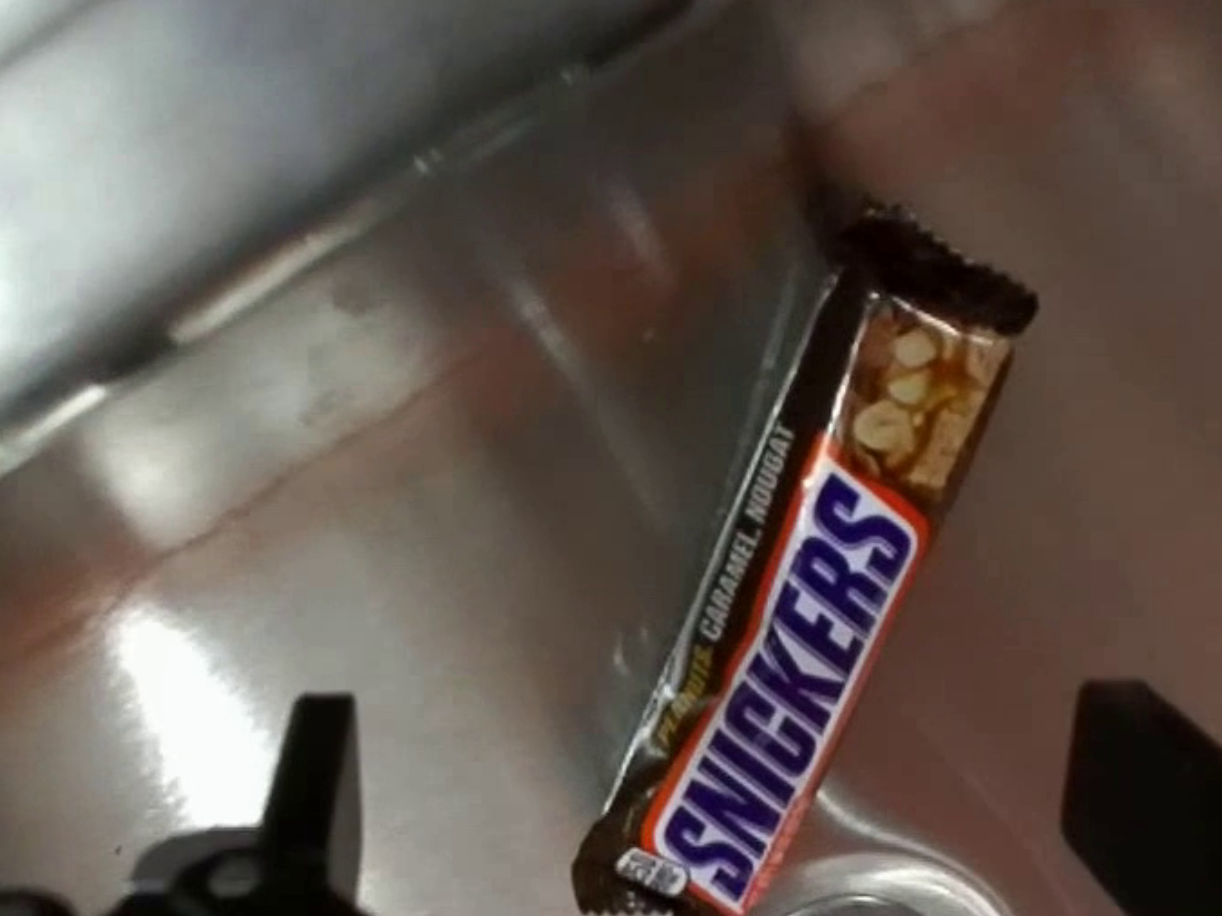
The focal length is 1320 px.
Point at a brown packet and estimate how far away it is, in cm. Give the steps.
Location: (898, 370)
Opposite edges: (649, 911), (943, 244)
Apparent span = √((943 − 649)² + (911 − 244)²) = 729 px
Physical span ≈ 12.4 cm
Depth = focal length × physical span / apparent span = 1320 × 12.4 / 729 = 22.5 cm
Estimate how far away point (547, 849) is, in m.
0.26
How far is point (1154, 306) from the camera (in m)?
0.22
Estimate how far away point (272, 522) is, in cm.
23.5
